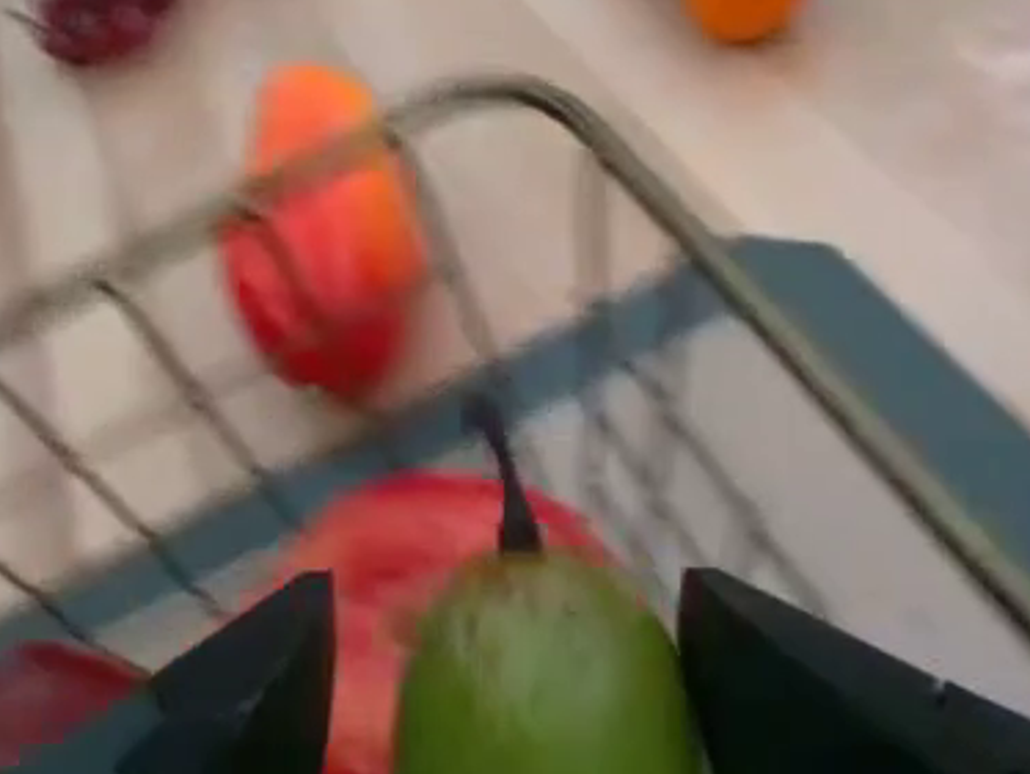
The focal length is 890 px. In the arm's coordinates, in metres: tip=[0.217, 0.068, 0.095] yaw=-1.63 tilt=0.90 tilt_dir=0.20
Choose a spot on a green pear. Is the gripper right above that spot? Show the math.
Green pear: at (541, 723)
Where the gripper would land: (505, 603)
Offset right in the image ≈ 0.007 m
Offset up in the image ≈ -0.019 m
Image right, in the arm's axes = (cos(yaw), sin(yaw)) = (cos(-1.63), sin(-1.63)) = (-0.059, -0.998)
Image up, in the arm's axes = (-sin(yaw), cos(yaw)) = (0.998, -0.059)
Move = offset right * image right + offset up * image up = 0.007 * (-0.059, -0.998) + (-0.019) * (0.998, -0.059) = (-0.019, -0.006) m
Target = tip + move = (0.217, 0.068) + (-0.019, -0.006) = (0.198, 0.062) m
Length of the move = sqrt((-0.019)^2 + (-0.006)^2) = 0.01992 m
Lined up (within 0.02 m)? 0.01992 < 0.02, so yes
